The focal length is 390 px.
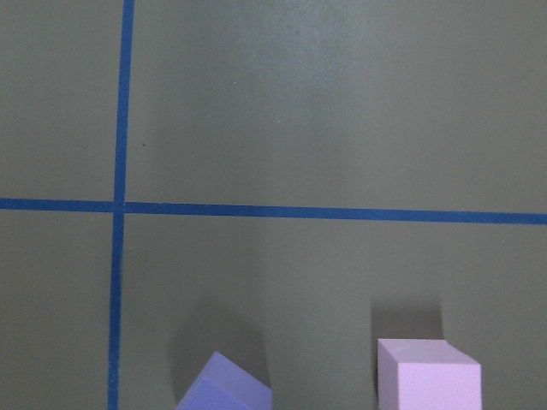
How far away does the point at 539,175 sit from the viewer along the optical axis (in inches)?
13.81

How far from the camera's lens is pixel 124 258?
35.1cm

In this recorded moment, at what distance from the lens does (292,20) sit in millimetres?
353

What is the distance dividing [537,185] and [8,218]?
1.550 ft

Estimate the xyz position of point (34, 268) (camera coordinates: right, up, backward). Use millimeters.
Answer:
(-213, -57, -351)

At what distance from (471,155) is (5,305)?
0.436m

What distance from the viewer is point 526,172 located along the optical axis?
1.151ft

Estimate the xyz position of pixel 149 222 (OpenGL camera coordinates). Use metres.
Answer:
(-0.111, -0.016, -0.352)

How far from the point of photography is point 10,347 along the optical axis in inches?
13.80

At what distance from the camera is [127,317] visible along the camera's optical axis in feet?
1.149

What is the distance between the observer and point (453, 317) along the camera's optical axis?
1.148ft

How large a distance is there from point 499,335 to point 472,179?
0.141m

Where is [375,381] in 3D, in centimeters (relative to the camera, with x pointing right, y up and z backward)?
(9.0, -15.6, -34.9)

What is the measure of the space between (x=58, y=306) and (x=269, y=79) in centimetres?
27.6

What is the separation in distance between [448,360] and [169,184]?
0.267m

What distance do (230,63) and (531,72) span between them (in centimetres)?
26.9

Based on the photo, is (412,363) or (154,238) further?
(154,238)

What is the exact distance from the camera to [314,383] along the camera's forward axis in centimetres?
34.9

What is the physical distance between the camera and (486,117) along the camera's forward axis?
351mm

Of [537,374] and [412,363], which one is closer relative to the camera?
[412,363]

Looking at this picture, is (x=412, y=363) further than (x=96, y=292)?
No
